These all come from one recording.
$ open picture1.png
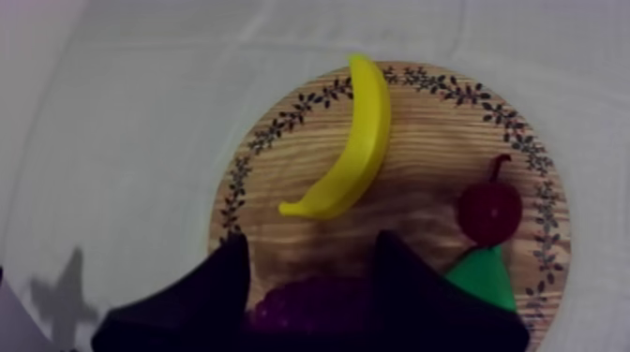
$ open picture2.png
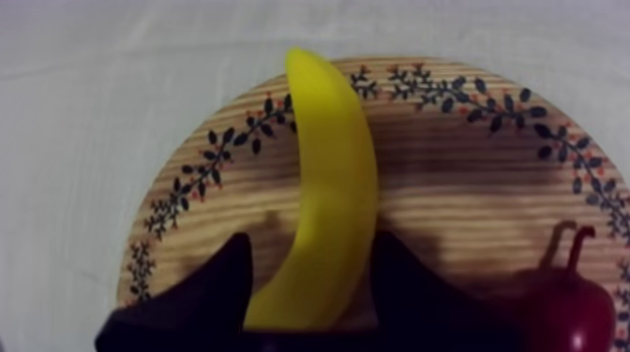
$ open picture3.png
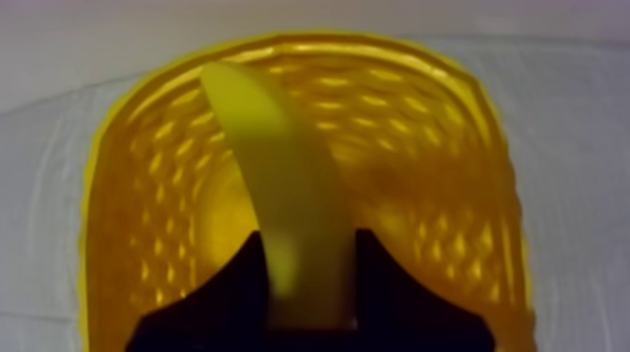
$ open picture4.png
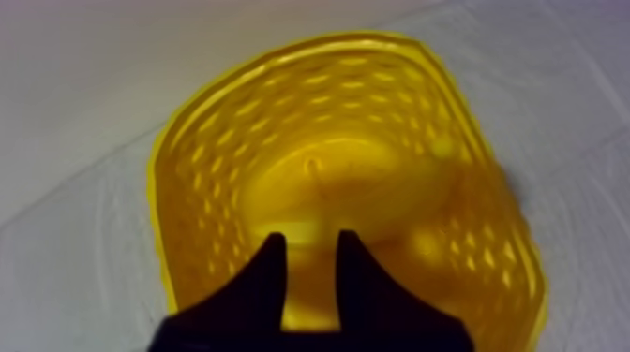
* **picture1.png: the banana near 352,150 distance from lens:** 277 millimetres
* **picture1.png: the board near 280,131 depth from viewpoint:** 332 millimetres
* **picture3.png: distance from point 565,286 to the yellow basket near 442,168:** 144 millimetres
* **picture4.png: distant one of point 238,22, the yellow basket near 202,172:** point 238,22
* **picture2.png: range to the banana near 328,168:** 141 millimetres
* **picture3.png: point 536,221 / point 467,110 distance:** 126 millimetres
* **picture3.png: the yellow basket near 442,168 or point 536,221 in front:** the yellow basket near 442,168
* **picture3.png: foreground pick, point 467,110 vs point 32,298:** point 467,110
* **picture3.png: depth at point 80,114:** 268 millimetres
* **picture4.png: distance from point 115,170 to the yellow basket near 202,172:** 162 millimetres
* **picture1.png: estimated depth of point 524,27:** 290 millimetres
